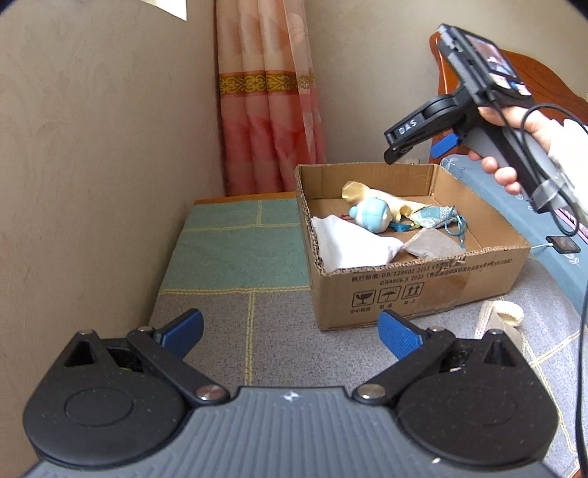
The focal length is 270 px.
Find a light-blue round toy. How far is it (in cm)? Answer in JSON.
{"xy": [371, 215], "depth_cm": 33.1}
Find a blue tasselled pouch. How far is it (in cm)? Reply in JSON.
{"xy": [434, 217], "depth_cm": 34.9}
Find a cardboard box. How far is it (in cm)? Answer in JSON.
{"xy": [423, 291], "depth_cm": 23.3}
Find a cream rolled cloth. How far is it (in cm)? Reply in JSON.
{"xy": [504, 314], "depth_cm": 21.7}
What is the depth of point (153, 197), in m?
0.328
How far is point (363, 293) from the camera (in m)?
0.225
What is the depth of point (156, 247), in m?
0.331
